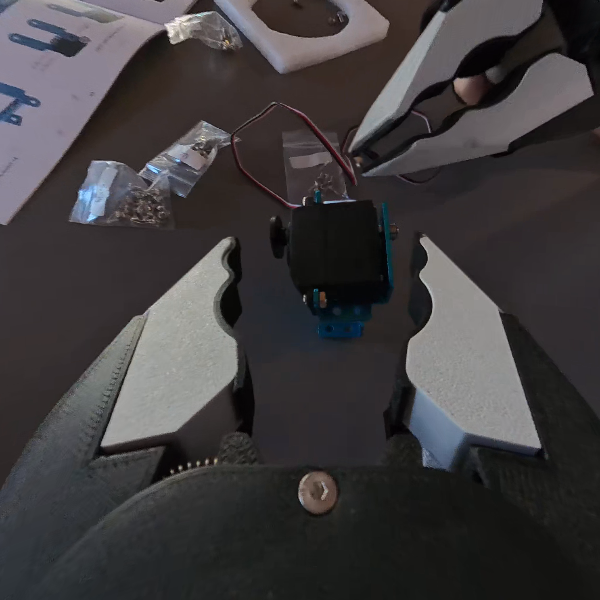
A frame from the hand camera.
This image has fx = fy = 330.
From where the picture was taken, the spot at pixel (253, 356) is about 18.0 centimetres away.
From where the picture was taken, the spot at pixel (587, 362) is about 18.3 centimetres away.
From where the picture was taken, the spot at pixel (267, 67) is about 25.2 centimetres away.
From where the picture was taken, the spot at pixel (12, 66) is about 22.9 centimetres away.
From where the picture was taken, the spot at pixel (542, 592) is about 4.2 centimetres away.
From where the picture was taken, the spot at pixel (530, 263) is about 20.3 centimetres away.
